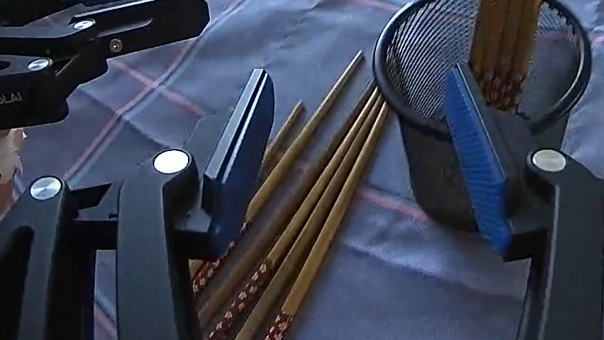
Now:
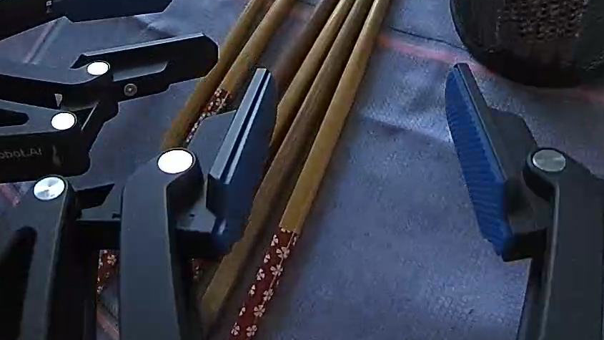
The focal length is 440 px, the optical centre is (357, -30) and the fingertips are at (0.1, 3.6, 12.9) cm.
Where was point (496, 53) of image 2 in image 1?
[435, 209]
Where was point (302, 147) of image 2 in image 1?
[300, 260]
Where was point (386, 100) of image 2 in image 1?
[360, 234]
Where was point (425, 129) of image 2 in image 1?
[385, 255]
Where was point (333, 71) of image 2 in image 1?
[324, 209]
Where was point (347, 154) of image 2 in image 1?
[331, 267]
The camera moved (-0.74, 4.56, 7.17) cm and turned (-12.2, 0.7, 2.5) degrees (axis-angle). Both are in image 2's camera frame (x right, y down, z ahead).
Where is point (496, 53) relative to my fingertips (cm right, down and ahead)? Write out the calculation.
Same point in image 1: (435, 209)
Lens distortion: too large to triangulate
Depth ≈ 14.5 cm
Right of the camera ≈ 4.8 cm
Down from the camera ≈ 2.9 cm
Offset = (right, down, depth) - fingertips = (4.8, 2.9, 14.5) - (0.1, 3.6, 12.9) = (4.7, -0.7, 1.6) cm
Between the fingers? no
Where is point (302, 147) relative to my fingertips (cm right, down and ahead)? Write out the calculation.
Same point in image 1: (300, 260)
Lens distortion: too large to triangulate
Depth ≈ 14.6 cm
Right of the camera ≈ -2.0 cm
Down from the camera ≈ 6.3 cm
Offset = (right, down, depth) - fingertips = (-2.0, 6.3, 14.6) - (0.1, 3.6, 12.9) = (-2.1, 2.7, 1.7) cm
Between the fingers? no
